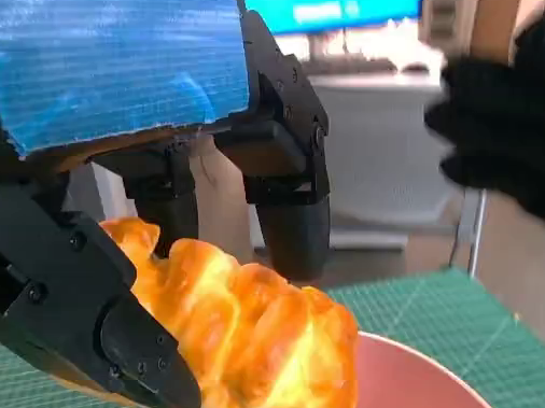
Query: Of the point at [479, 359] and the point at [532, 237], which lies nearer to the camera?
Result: the point at [479, 359]
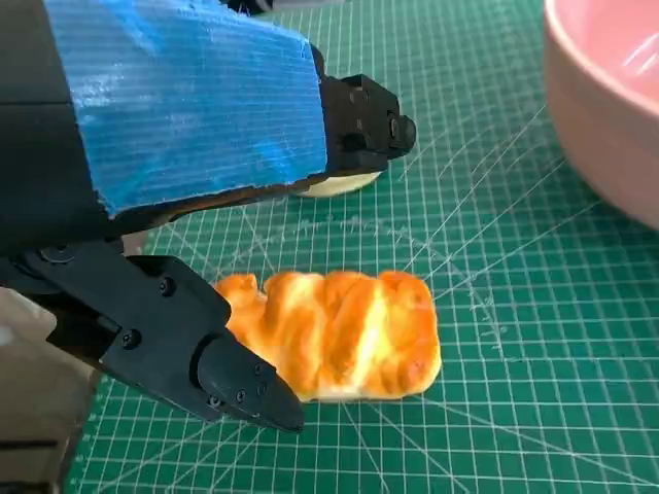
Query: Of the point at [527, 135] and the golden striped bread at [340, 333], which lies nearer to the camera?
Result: the golden striped bread at [340, 333]
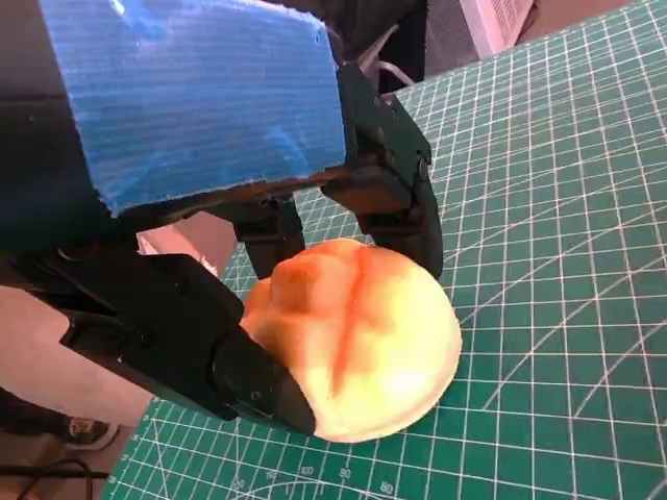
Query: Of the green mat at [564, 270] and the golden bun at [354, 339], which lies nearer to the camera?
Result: the golden bun
